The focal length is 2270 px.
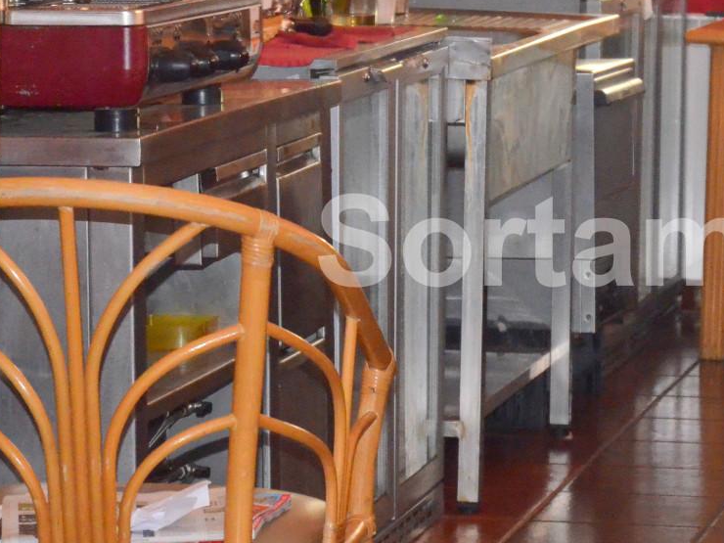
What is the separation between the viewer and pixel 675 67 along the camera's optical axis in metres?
6.39

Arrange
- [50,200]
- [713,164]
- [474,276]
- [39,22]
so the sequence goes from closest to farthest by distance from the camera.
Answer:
1. [50,200]
2. [39,22]
3. [474,276]
4. [713,164]

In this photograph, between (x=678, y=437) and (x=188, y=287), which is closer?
(x=188, y=287)

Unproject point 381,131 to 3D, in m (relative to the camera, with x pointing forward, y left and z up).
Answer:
(4.14, -0.03, 0.25)

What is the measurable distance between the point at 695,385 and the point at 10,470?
278cm

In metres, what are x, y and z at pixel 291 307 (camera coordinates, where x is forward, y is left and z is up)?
(3.77, 0.12, -0.06)

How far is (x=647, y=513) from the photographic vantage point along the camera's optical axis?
4565 mm

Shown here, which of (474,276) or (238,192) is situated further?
(474,276)

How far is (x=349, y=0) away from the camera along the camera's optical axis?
4.64 meters

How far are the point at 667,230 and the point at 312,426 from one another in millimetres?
2724

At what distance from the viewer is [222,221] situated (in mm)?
2196

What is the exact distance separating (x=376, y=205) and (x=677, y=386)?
1.85 meters

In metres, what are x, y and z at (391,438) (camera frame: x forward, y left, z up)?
(4.23, -0.06, -0.31)

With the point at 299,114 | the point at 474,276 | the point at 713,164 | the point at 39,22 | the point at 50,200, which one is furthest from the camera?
the point at 713,164

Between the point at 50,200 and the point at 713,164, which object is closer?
the point at 50,200

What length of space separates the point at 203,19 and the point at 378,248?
2.78ft

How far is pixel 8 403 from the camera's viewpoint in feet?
10.8

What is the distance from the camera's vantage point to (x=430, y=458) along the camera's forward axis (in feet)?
14.6

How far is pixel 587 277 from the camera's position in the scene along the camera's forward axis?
551 centimetres

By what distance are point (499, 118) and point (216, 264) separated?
3.91 ft

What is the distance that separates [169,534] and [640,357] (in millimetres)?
3739

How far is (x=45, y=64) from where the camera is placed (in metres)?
3.15

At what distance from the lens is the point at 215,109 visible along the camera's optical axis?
3.44 meters
